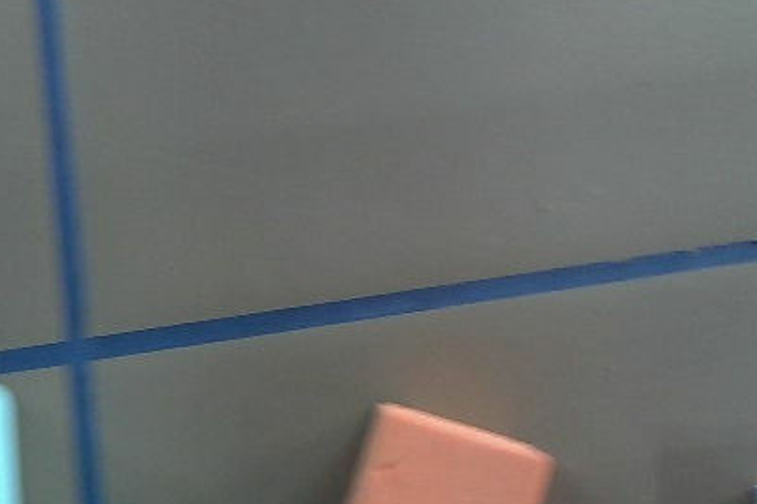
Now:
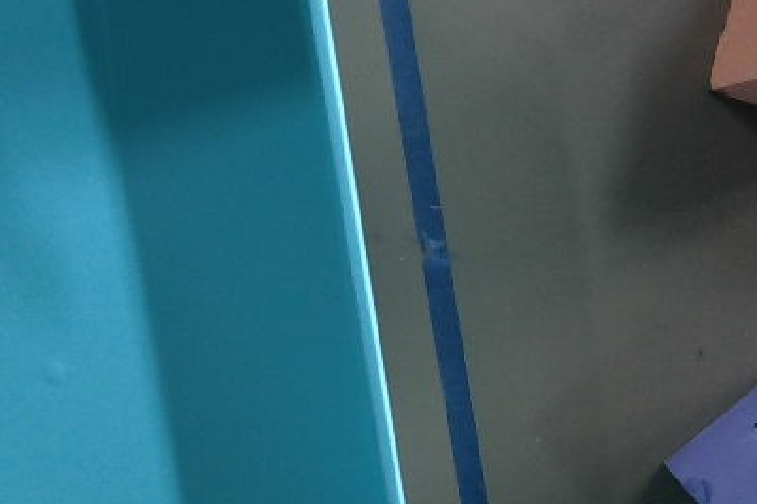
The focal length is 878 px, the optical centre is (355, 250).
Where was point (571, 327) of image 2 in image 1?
out of view
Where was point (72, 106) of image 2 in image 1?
out of view
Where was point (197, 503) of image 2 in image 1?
out of view
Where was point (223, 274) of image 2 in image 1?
out of view
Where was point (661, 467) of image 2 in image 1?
out of view
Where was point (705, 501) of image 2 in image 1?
out of view
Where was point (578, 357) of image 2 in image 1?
out of view
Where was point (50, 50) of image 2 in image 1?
out of view
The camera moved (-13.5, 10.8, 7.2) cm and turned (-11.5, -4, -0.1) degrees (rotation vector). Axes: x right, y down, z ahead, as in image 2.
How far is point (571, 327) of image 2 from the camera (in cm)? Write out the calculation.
In image 1: out of view, so can't triangulate
Depth by eye ≈ 31.0 cm
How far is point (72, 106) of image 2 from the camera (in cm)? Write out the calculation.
In image 1: out of view, so can't triangulate
Depth by eye ≈ 30.4 cm
